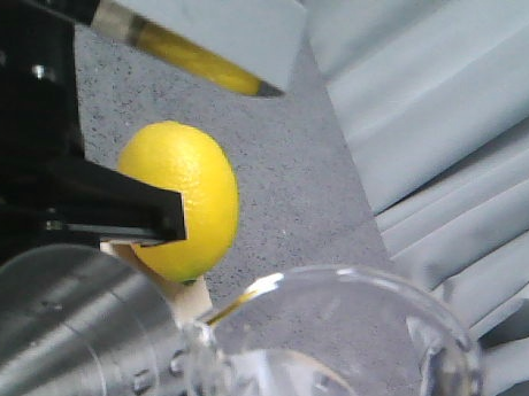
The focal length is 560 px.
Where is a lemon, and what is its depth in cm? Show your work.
Position in the image: (171, 155)
Endpoints: (166, 122), (197, 277)
Span in pixels = √((197 - 166)² + (277 - 122)²) = 158 px
True span ≈ 8.2 cm
Distance = focal length × true span / span in pixels = 560 × 8.2 / 158 = 29.1 cm
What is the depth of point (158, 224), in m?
0.193
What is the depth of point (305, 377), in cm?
12.0
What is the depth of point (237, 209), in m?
0.307
